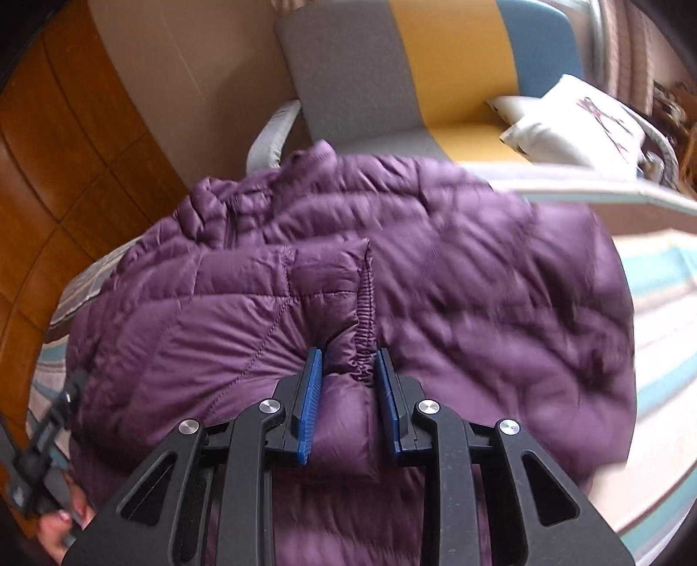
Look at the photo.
From where this photo was taken, how far away is the spot at (x=317, y=400), in millimetres? roughly 98 millimeters
distance camera the spot at (x=228, y=257)
I need it in millimetres. roughly 172 millimeters
I need the actual distance from the spot at (x=260, y=436) to the spot at (x=228, y=257), not the on-screen one. I need it in millimetres. roughly 140 millimeters
Camera-to-spot at (x=393, y=175) range, in millimetres? roughly 184 millimeters
Which sits further from the lens, the spot at (x=384, y=162) or the spot at (x=434, y=104)? the spot at (x=434, y=104)
